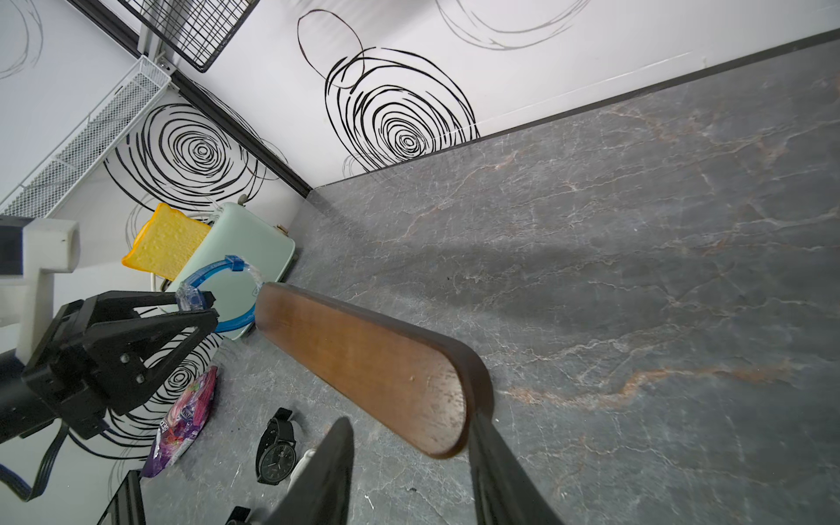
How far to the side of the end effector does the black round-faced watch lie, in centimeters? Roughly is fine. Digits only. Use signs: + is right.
-16
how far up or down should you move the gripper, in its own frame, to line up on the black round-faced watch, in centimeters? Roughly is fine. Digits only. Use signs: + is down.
26
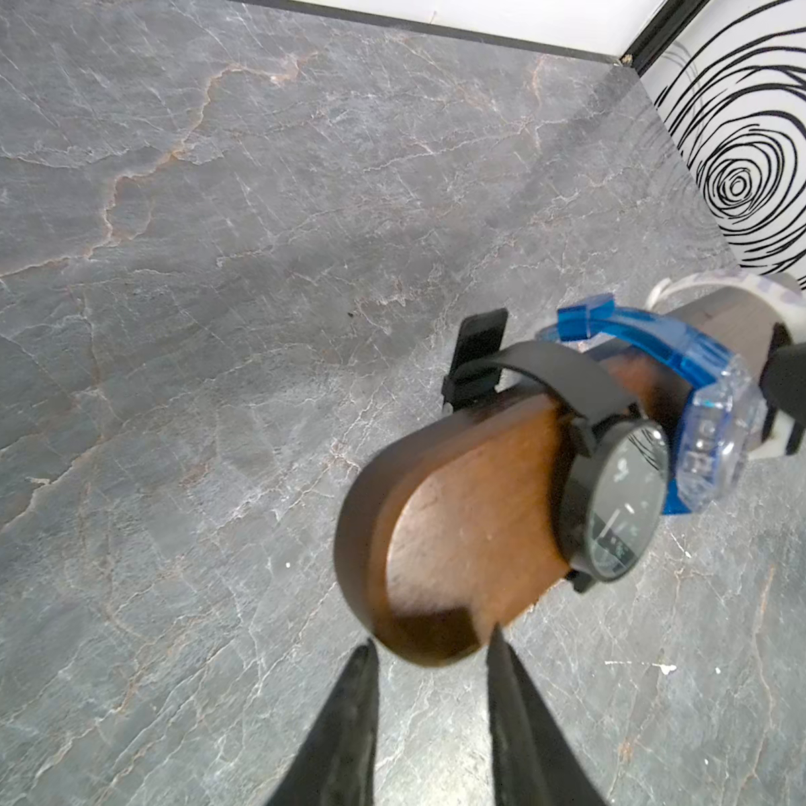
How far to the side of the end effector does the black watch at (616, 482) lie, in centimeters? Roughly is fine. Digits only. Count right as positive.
4
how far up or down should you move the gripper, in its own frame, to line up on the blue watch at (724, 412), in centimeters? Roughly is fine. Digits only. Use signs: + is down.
-3
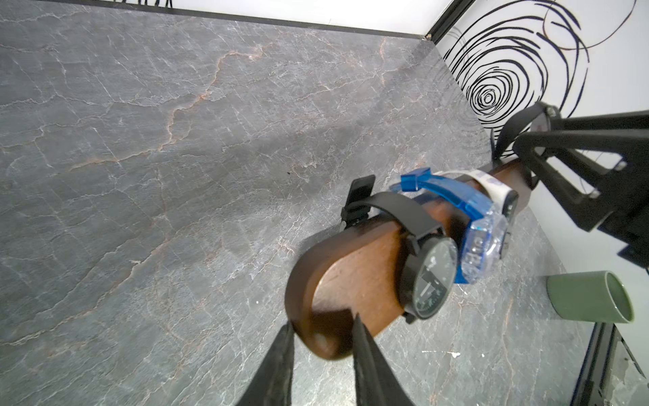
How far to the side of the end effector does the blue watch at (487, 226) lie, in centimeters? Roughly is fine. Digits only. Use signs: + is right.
9
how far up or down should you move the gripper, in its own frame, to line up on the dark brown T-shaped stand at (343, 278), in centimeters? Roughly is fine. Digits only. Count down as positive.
-2
